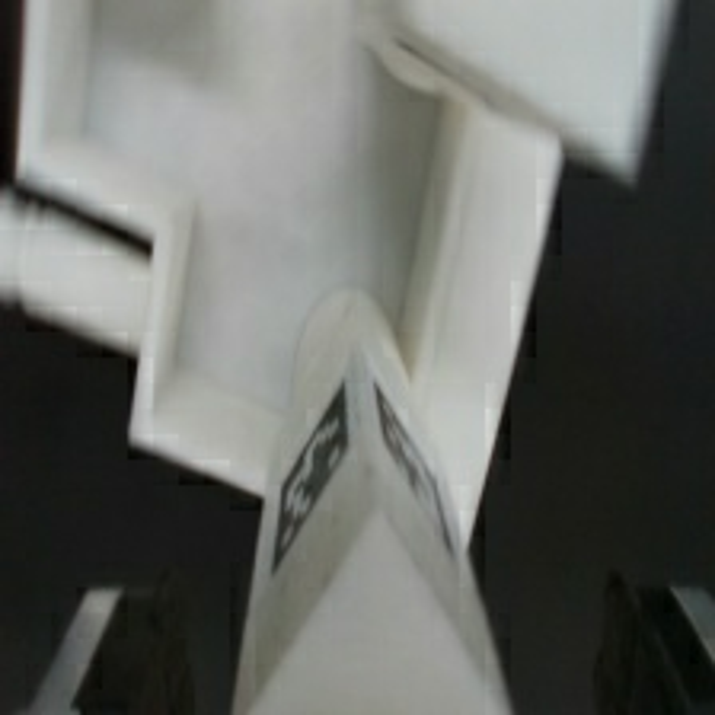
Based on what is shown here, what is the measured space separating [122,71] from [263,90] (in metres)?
0.037

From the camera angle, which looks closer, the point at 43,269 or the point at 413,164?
the point at 43,269

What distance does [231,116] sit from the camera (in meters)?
0.142

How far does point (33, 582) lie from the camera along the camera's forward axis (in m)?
0.163

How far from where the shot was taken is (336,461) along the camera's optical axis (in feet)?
0.301

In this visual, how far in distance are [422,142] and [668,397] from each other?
10.0cm

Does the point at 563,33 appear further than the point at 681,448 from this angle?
No

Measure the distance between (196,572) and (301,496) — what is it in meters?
0.085

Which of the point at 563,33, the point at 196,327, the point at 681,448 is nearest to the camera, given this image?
the point at 563,33

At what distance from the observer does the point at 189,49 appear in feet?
0.452

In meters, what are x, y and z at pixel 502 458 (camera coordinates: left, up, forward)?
(-0.047, -0.020, 0.171)

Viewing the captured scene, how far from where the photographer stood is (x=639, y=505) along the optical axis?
0.589 feet

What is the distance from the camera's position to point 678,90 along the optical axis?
0.155m

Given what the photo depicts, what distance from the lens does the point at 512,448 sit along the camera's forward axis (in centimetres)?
17.0

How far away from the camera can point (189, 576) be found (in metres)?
0.168

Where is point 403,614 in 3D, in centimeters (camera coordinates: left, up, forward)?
(-0.6, -2.1, 7.3)

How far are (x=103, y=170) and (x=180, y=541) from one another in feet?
0.236

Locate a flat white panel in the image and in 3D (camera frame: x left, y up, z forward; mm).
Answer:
[272,225], at (26, 21, 148)
